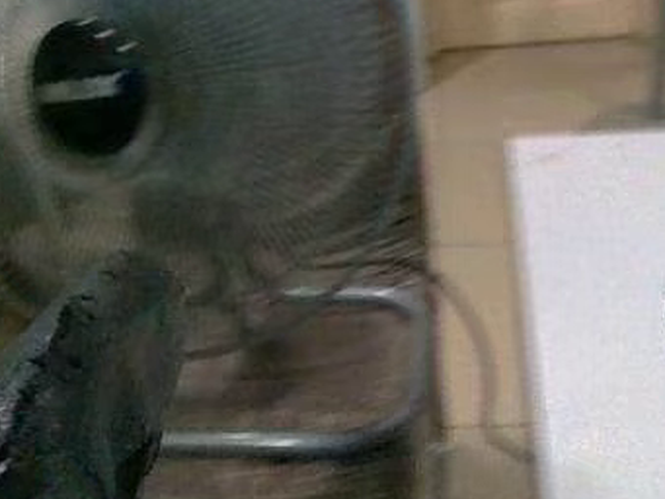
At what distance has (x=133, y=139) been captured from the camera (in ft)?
1.639

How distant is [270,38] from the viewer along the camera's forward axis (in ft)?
1.675

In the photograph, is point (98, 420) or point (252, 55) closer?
point (98, 420)

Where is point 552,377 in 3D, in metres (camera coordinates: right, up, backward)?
(0.085, -0.049, -0.302)

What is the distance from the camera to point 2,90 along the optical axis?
52.2cm

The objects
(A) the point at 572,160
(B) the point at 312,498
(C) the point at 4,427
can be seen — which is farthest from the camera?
(B) the point at 312,498

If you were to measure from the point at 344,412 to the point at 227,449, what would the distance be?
8.9 centimetres

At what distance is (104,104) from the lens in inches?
19.50

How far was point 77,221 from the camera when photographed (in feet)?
1.827

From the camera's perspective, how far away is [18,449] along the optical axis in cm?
6.5

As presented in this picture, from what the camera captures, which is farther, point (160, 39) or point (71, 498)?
point (160, 39)

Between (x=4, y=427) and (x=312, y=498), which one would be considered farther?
(x=312, y=498)

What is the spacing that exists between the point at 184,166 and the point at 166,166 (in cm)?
1.3

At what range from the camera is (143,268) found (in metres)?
0.098

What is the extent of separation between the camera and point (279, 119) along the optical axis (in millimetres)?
534

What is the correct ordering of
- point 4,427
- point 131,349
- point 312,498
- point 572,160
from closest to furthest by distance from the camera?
point 4,427 → point 131,349 → point 572,160 → point 312,498

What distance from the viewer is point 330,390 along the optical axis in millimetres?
614

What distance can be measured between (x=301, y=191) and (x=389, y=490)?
228mm

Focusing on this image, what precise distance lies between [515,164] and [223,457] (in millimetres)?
311

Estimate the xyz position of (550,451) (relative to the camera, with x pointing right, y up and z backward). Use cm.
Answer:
(7.5, -6.9, -27.0)

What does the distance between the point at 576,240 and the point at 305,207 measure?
0.828ft

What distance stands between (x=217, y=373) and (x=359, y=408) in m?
0.126

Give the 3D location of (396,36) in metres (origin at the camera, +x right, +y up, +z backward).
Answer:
(0.046, 0.151, -0.555)
